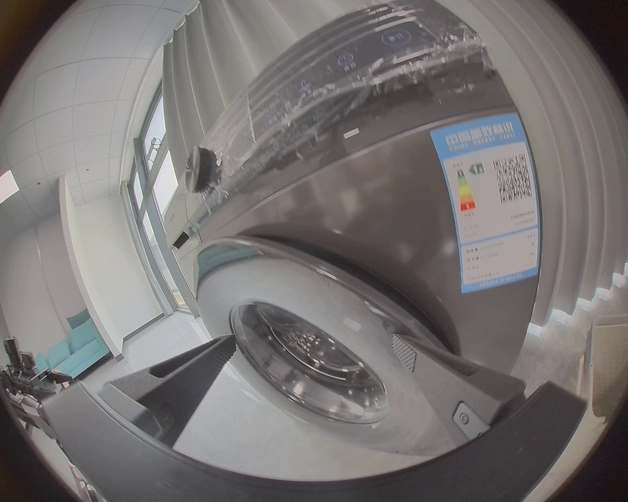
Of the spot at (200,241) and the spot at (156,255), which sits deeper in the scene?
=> the spot at (156,255)
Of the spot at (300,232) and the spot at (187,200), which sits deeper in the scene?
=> the spot at (187,200)
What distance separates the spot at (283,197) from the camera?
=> 14.0 centimetres
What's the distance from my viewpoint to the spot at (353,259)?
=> 13.3 centimetres
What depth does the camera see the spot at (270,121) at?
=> 11.2 centimetres
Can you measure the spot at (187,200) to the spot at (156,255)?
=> 353.8 centimetres
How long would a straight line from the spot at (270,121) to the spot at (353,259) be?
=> 12.9 centimetres
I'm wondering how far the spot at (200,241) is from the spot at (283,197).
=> 19.6 centimetres
